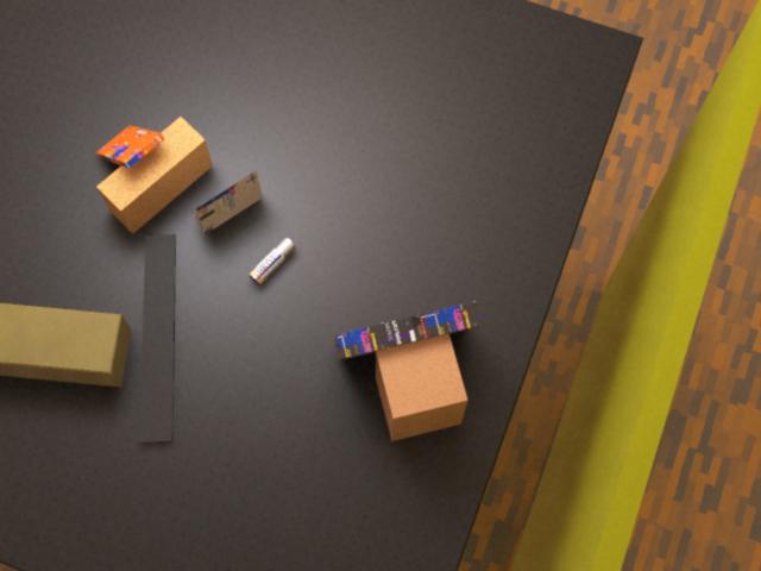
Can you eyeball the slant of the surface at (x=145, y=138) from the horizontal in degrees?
47 degrees.
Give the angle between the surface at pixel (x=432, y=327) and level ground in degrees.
16 degrees.
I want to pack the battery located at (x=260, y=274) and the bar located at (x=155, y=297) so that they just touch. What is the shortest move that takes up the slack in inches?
3in.
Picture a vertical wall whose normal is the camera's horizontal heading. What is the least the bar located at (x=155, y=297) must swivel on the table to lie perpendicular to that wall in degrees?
3 degrees.
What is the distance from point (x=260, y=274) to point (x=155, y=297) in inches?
4in.
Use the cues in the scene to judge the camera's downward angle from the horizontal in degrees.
70 degrees.
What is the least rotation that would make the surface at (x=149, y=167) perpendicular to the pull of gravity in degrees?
0 degrees.
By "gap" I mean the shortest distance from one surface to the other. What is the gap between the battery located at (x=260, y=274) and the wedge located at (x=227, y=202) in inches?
2in.
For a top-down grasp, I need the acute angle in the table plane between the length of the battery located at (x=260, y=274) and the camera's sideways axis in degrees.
49 degrees.
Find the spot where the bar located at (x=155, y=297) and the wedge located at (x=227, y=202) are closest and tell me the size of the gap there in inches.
1in.
